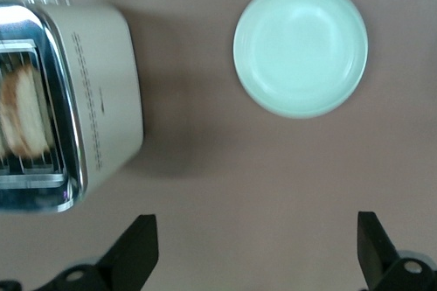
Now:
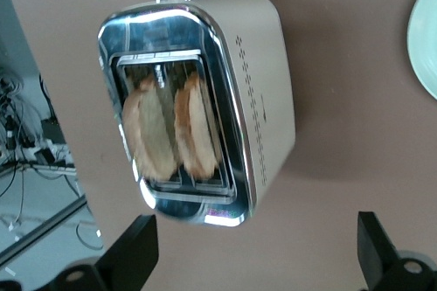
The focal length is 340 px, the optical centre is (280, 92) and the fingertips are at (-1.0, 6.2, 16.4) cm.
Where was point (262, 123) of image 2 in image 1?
[99, 114]
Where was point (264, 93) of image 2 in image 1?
[104, 87]
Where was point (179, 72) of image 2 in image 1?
[15, 62]
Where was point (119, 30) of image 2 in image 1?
out of view
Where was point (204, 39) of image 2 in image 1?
[38, 33]
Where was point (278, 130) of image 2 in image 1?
[120, 125]
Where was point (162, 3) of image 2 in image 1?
out of view
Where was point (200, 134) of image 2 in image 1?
[29, 116]
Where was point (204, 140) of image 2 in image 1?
[34, 122]
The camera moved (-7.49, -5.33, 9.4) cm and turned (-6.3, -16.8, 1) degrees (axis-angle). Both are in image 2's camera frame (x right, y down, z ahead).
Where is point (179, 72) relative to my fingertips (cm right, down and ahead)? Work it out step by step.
Match in image 1: (15, 62)
Lens distortion: small
Corrected for the turn = (15, 62) rotated by (6.3, 16.8, -1) degrees = (146, 34)
Parallax in y = 34 - 72 = -38 px
Pixels from centre = 34 - 92 = -58 px
Depth = (focal length * move down - pixels from centre * move ahead) / parallax = (340 * (-5.33) - (-58) * 9.4) / (-38) = (-1812.2 - (-545.2)) / (-38) = -1267 / (-38) = 33.3 cm
Right of the camera = (x - centre x) * depth / focal length = (179 - 280) * 33.3 / 340 = -9.9 cm
Down from the camera = (y - centre y) * depth / focal length = (72 - 92) * 33.3 / 340 = -2.0 cm
From the fingertips = (right, down, depth) - fingertips = (-9.9, -2.0, 33.3) - (-1.0, 6.2, 16.4) = (-8.9, -8.2, 16.9) cm
Between the fingers? no
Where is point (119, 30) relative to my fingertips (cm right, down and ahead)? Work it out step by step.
Match in image 1: out of view, so can't triangulate
Depth ≈ 33.0 cm
Right of the camera ≈ -15.8 cm
Down from the camera ≈ -6.1 cm
From the fingertips = (right, down, depth) - fingertips = (-15.8, -6.1, 33.0) - (-1.0, 6.2, 16.4) = (-14.8, -12.3, 16.6) cm
Between the fingers? no
